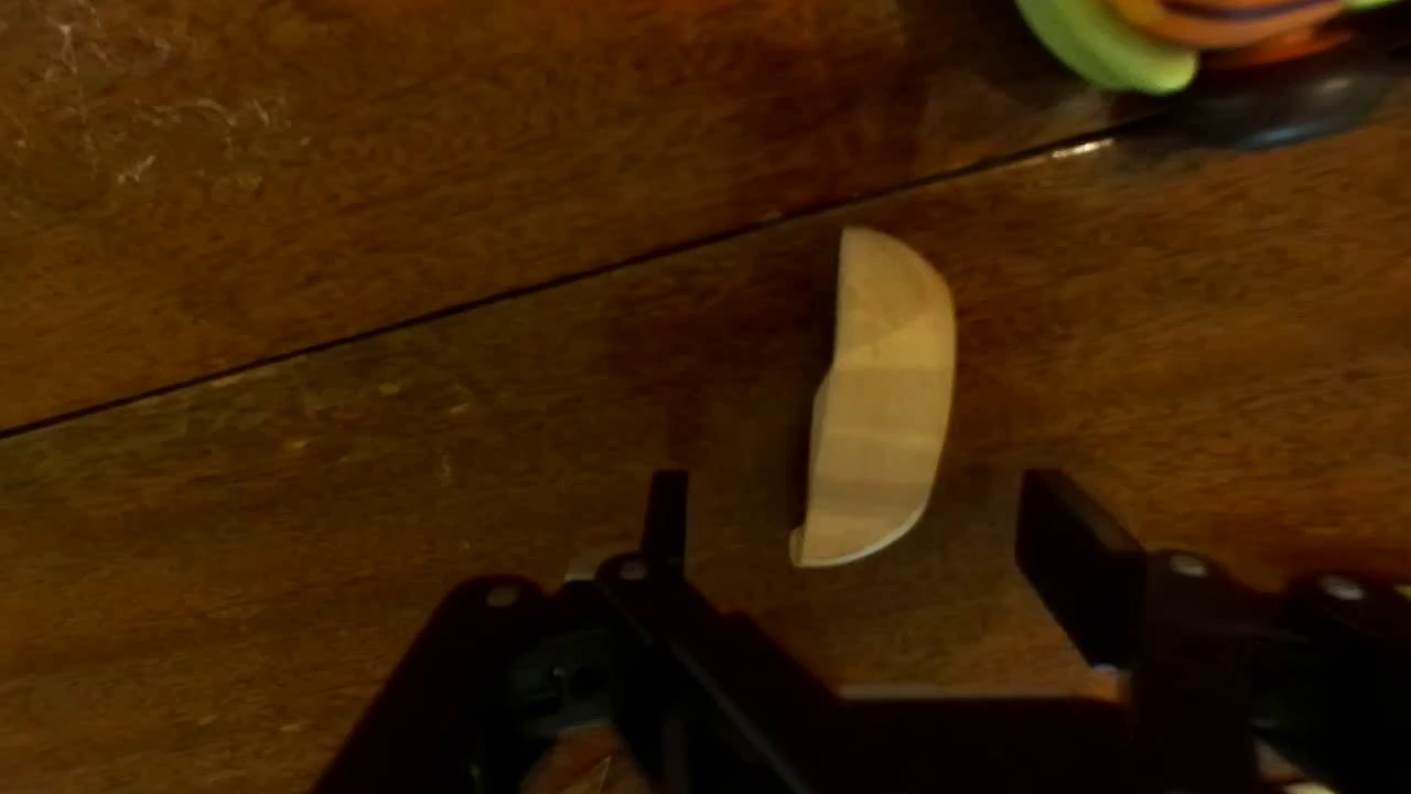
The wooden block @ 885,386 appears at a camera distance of 5.7 in.
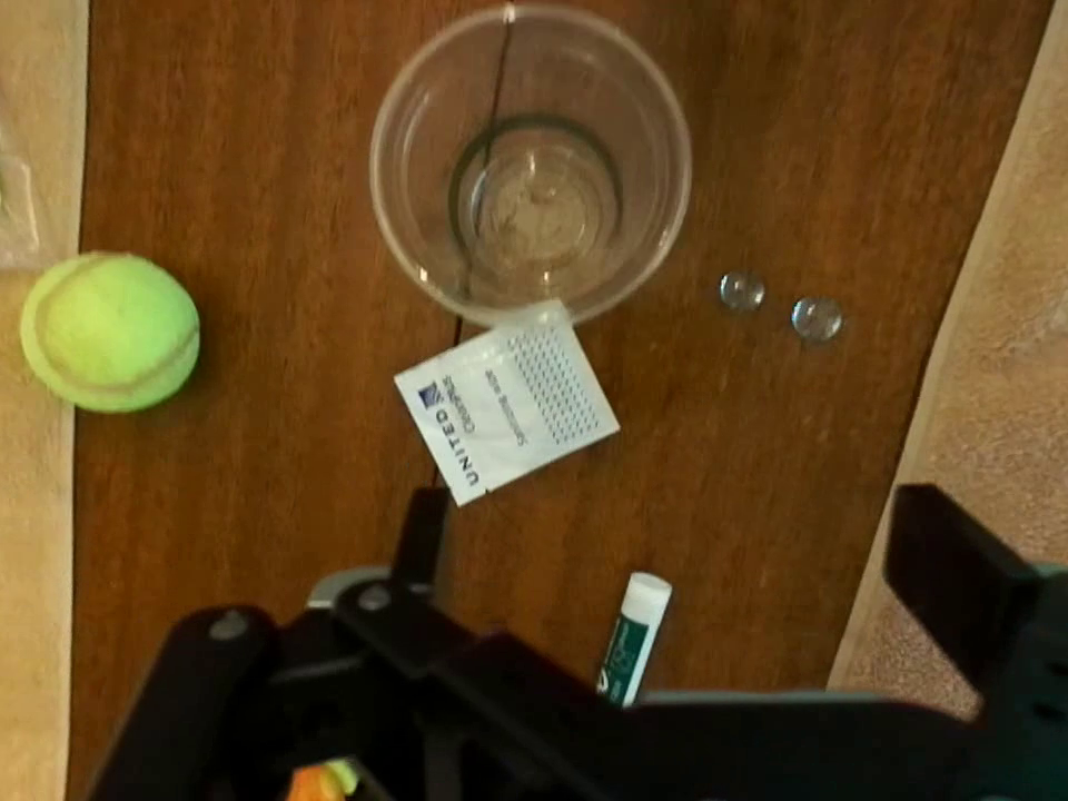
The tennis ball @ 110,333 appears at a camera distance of 12.4 in.
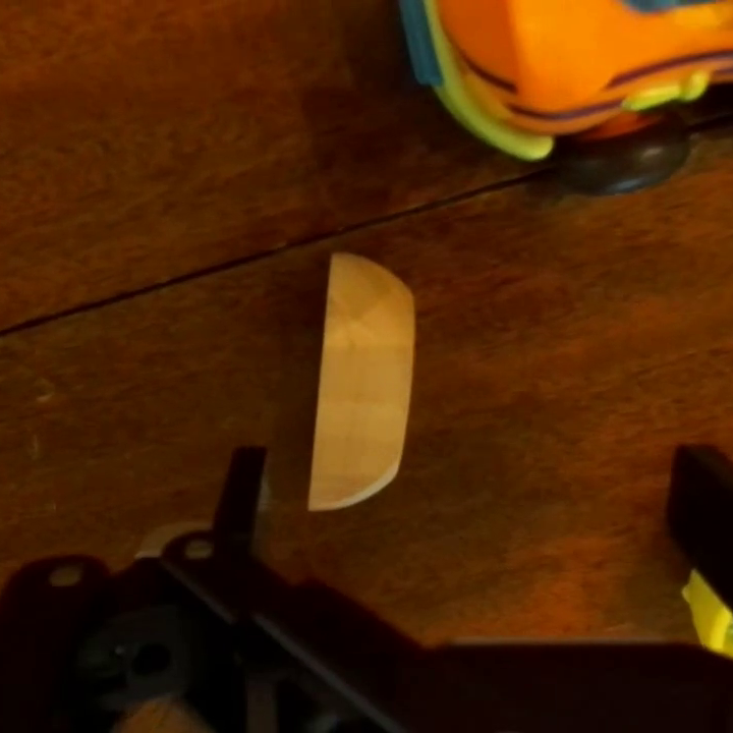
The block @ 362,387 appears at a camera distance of 7.2 in.
